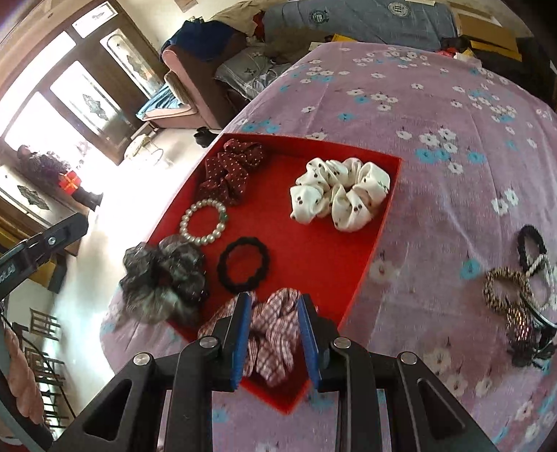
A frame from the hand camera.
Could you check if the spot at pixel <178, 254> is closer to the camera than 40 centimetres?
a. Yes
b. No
a.
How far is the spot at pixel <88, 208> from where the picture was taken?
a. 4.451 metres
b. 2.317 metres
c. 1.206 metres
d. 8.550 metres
b.
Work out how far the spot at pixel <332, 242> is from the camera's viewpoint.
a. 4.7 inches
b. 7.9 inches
b.
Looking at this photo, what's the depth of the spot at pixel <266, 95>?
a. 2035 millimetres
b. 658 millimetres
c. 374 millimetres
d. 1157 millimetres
c.
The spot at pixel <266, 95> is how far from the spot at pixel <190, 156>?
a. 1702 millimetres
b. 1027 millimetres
a.
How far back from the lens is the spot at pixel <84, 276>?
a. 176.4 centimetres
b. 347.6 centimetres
a.
